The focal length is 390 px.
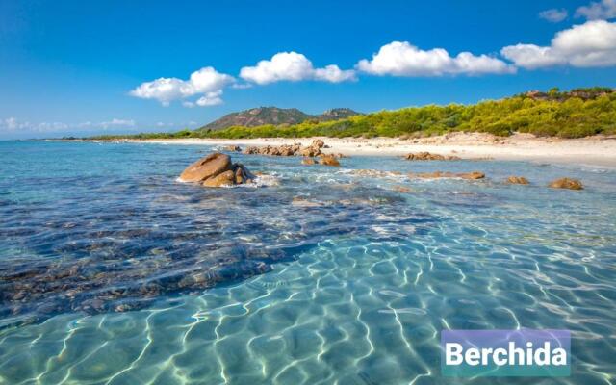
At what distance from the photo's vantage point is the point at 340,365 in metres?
3.25

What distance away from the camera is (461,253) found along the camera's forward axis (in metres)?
5.96

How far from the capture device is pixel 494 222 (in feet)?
26.0

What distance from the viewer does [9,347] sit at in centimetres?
344

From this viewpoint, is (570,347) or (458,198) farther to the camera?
(458,198)

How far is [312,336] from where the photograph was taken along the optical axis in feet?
12.1

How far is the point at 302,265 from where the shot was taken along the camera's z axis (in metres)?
5.57

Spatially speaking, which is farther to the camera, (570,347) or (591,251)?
(591,251)

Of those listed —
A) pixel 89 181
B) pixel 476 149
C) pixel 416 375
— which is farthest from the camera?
pixel 476 149

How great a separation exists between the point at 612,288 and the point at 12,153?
160ft

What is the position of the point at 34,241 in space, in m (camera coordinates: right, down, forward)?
(-4.58, 0.81, 6.46)

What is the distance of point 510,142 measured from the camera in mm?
29688

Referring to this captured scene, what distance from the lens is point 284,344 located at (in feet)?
11.7

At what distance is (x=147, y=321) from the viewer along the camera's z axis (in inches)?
154

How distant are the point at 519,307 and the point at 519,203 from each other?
6.77 m

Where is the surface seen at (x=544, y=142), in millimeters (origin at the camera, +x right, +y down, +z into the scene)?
(17187, -3605, 28125)

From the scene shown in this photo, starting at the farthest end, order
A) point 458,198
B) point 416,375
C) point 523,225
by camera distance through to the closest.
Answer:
point 458,198, point 523,225, point 416,375

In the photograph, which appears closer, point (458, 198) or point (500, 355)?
point (500, 355)

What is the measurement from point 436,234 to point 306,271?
117 inches

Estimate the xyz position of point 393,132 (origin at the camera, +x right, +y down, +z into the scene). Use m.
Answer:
(9.60, -6.78, 43.56)

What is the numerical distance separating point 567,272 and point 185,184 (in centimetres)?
1181

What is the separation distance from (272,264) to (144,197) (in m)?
6.73

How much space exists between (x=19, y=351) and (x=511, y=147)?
3005cm
